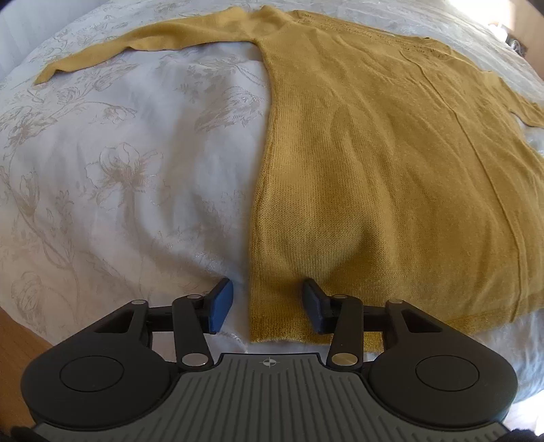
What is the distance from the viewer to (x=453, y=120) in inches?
7.78

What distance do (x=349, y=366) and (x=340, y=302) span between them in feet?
0.142

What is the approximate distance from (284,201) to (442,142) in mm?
163

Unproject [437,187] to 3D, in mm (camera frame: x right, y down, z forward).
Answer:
(125, -30, 157)

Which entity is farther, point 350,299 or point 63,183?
point 63,183

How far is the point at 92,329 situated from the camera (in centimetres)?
6.6

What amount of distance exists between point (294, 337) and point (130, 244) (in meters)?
0.112

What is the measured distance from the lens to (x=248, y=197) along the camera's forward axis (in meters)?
0.146

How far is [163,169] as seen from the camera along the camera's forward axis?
0.163m

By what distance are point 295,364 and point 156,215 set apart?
125 mm

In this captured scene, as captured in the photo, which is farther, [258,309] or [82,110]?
[82,110]

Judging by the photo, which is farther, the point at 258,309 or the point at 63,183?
the point at 63,183

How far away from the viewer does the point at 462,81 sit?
0.253 metres

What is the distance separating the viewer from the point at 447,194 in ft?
0.505

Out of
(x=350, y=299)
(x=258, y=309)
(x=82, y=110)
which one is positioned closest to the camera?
(x=350, y=299)

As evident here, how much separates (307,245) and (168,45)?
12.96 inches

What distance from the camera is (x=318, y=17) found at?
319 mm

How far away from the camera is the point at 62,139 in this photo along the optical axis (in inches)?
6.51

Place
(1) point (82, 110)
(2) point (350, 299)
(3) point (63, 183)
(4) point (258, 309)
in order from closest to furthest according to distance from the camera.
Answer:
(2) point (350, 299) < (4) point (258, 309) < (3) point (63, 183) < (1) point (82, 110)

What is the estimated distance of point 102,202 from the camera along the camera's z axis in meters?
0.149

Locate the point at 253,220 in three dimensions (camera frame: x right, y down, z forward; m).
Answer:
(-0.009, -0.003, 0.138)

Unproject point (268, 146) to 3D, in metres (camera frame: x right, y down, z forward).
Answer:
(-0.001, -0.053, 0.160)

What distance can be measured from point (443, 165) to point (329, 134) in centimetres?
9.9
